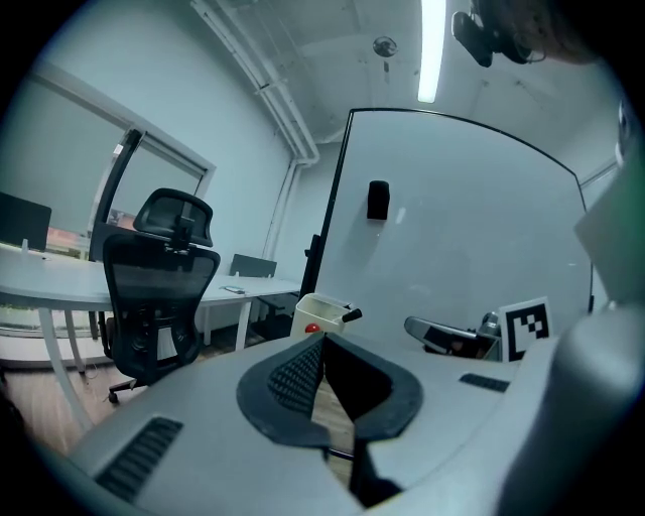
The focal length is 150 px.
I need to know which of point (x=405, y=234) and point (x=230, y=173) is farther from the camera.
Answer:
Point (x=230, y=173) is further away.
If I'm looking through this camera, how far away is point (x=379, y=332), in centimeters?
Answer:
Maybe 35.7 cm.
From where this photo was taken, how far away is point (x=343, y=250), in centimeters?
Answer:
Somewhere near 41.7 cm.
